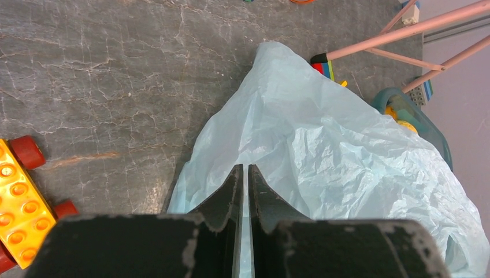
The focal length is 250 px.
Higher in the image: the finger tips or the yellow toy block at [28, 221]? In the image, the finger tips appear higher than the yellow toy block at [28, 221].
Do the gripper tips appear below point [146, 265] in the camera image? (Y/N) N.
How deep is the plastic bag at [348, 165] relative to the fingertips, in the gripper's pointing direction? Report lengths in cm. 4.7 cm or so.
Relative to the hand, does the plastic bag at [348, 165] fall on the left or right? Confirmed: right.
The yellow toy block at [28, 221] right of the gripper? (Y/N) N
